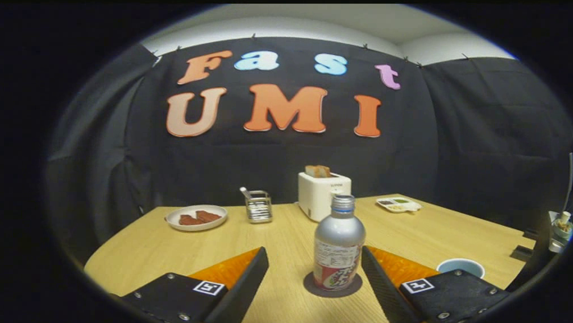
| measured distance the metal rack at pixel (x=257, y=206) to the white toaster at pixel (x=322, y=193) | 17.1 centimeters. |
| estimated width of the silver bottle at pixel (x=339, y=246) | 5.8 centimeters. |
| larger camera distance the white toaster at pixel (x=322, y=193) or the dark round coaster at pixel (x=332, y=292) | The white toaster. |
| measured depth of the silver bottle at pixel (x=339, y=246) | 19.6 centimeters. |
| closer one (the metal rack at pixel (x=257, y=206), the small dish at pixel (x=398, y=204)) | The metal rack. |
